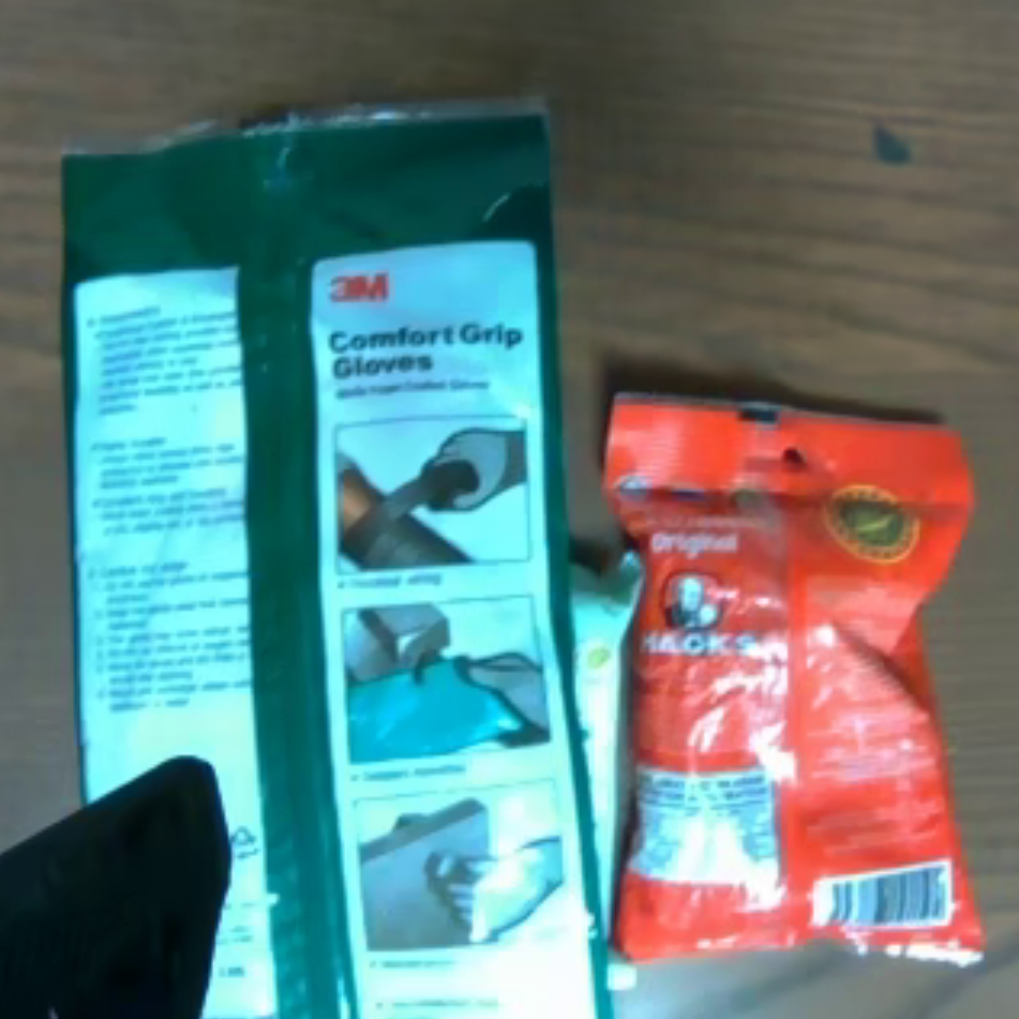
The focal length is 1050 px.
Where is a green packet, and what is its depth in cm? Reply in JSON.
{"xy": [326, 628], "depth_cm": 26.7}
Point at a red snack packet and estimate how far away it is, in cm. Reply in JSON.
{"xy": [792, 512], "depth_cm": 30.1}
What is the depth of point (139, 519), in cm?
27.7
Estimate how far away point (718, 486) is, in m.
0.302
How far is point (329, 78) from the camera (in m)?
0.316
